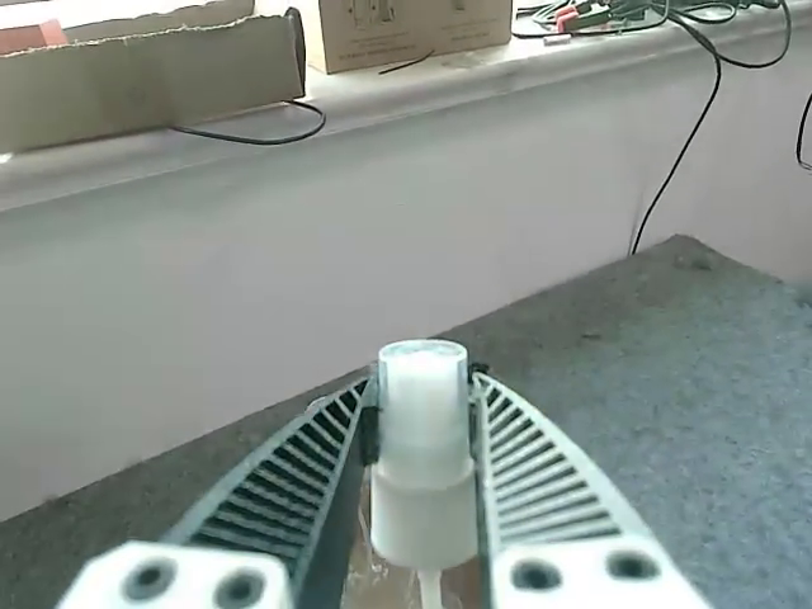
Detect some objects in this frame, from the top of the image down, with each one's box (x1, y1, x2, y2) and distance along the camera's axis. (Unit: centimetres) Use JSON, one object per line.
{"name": "open cardboard box", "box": [0, 0, 304, 152], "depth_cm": 33.1}
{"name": "brown cardboard box", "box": [293, 0, 513, 74], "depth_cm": 46.3}
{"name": "black cable", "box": [629, 0, 792, 255], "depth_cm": 59.5}

